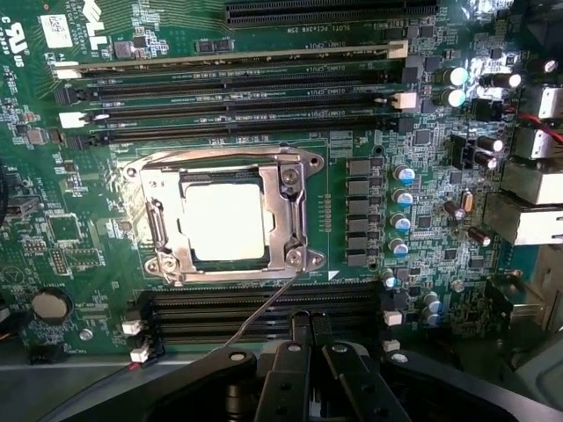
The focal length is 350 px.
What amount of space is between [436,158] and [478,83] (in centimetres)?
3.8

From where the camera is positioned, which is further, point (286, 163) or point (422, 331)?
point (422, 331)

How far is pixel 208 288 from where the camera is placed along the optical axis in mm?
205

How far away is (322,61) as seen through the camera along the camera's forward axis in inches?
6.10

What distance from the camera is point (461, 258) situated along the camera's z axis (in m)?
0.196

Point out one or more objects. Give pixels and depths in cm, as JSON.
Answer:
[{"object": "thin grey rod", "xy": [264, 307], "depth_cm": 20.1}, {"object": "cpu", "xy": [225, 220], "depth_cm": 17.9}, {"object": "board", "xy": [97, 265], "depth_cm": 19.9}]

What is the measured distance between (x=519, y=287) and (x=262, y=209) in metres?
0.147

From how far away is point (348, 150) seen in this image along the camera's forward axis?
0.568ft

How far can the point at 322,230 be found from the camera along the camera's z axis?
7.45 inches

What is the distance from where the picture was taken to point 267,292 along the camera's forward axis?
19.9 cm

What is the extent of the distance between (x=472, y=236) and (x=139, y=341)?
0.195 metres

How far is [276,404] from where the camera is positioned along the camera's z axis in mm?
74

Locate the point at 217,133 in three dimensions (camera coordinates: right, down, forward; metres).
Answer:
(-0.031, -0.040, 0.168)

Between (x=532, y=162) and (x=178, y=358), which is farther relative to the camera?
(x=178, y=358)

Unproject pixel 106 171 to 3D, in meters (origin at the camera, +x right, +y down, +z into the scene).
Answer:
(-0.091, -0.022, 0.178)

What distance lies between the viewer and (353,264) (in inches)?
7.44

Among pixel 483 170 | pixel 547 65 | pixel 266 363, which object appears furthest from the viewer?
pixel 483 170

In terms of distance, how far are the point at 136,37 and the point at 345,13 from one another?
0.306 ft
